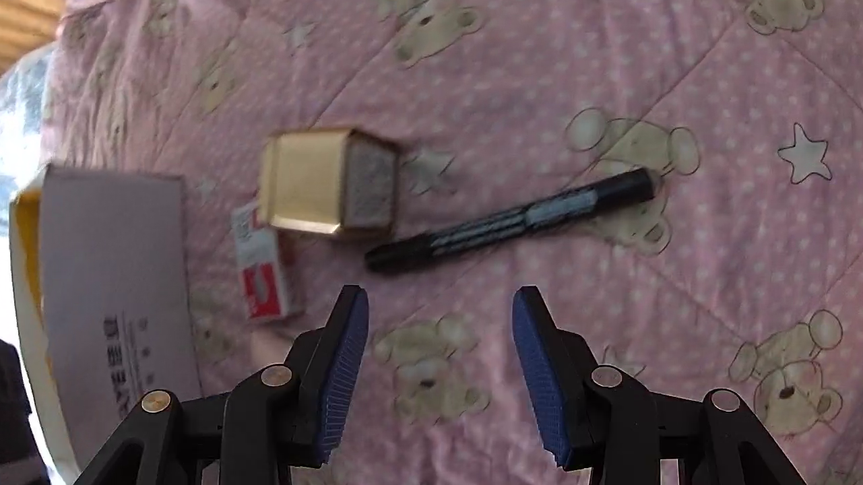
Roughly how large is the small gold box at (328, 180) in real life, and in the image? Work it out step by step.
Physical size: about 6.7 cm
Opposite edges: (261, 175), (397, 187)
Size in the image = sqrt((397 - 261)^2 + (187 - 175)^2) = 137 px
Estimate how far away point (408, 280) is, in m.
0.203
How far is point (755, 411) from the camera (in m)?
0.126
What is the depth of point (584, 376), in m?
0.078
